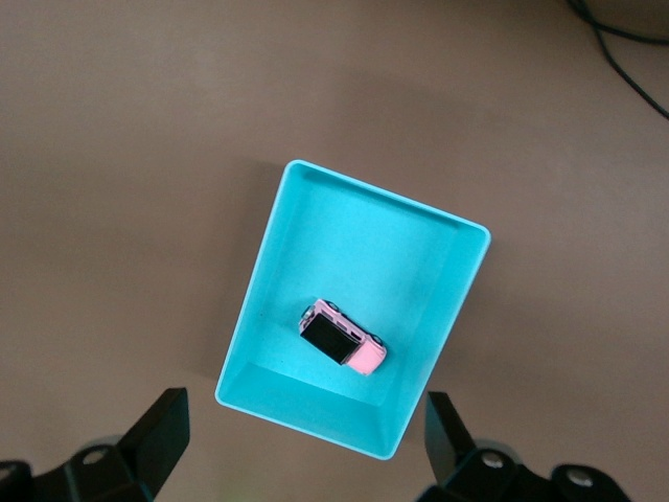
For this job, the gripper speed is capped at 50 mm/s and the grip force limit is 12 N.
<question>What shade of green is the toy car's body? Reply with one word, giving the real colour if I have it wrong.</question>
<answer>Pink</answer>
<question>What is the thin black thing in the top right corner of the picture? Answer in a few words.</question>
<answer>A black cable</answer>
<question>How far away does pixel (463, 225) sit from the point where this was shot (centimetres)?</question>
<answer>Approximately 48.4cm.</answer>
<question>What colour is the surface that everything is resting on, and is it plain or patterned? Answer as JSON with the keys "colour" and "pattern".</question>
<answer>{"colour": "brown", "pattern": "plain"}</answer>
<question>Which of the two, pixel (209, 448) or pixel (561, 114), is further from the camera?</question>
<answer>Pixel (209, 448).</answer>
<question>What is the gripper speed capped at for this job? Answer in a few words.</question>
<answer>50 mm/s</answer>
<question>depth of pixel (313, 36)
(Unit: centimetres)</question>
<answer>Approximately 49.7cm.</answer>
